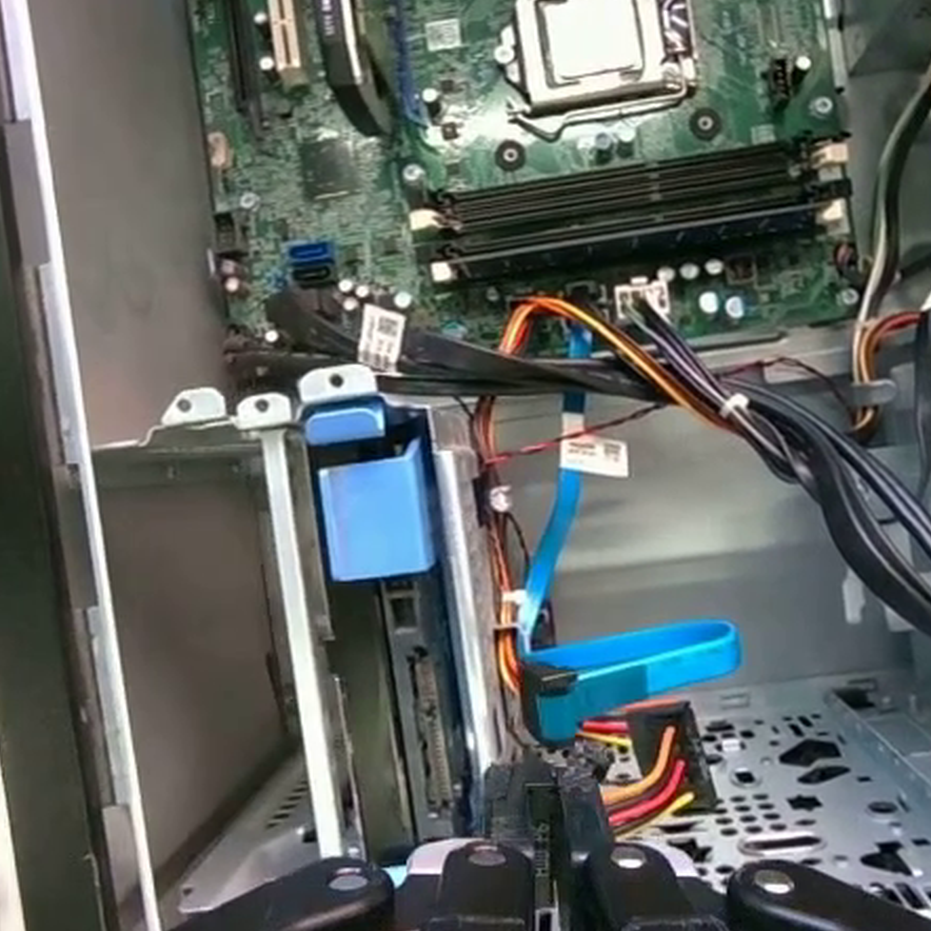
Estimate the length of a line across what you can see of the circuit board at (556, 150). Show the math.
Physical size ≈ 20.8 cm
Edge pixels: (209, 150), (750, 150)
Size in the image = 750 - 209 = 541 px
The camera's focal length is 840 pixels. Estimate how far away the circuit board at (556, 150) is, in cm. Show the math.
Depth = focal length · physical size / size in the image = 840 · 20.8 / 541 = 32.3 cm
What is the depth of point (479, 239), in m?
0.316
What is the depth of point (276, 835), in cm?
23.2
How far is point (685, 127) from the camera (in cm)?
31.4
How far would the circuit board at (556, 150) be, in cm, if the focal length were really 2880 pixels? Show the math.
Depth = focal length · physical size / size in the image = 2880 · 20.8 / 541 = 110.7 cm
